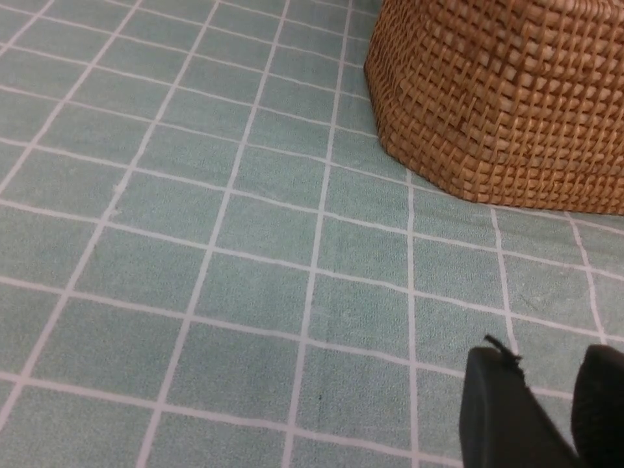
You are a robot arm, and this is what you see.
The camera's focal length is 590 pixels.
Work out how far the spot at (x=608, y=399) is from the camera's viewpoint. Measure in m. Approximately 0.104 m
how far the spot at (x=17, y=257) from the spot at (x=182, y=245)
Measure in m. Approximately 0.066 m
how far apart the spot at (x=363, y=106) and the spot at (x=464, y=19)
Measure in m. Approximately 0.105 m
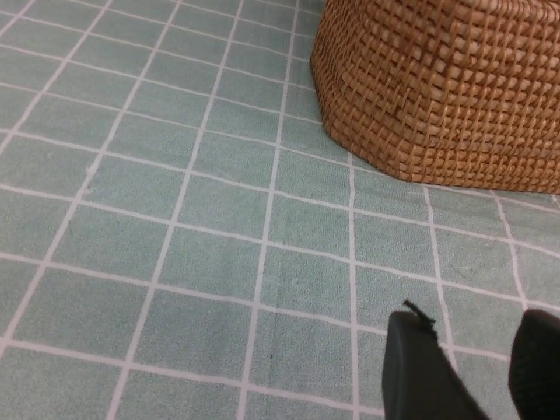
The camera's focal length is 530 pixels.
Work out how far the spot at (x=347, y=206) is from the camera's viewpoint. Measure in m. Approximately 0.305 m
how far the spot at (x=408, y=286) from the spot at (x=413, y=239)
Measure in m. Approximately 0.036 m
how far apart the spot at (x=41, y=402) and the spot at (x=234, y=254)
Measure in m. Approximately 0.107 m
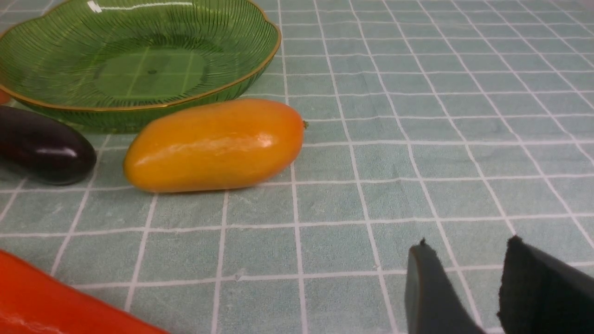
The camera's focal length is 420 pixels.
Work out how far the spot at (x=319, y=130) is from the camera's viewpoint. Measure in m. Approximately 0.354 m
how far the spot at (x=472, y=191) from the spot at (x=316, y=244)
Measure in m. Approximately 0.123 m
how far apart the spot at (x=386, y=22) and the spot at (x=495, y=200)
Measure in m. Approximately 0.303 m
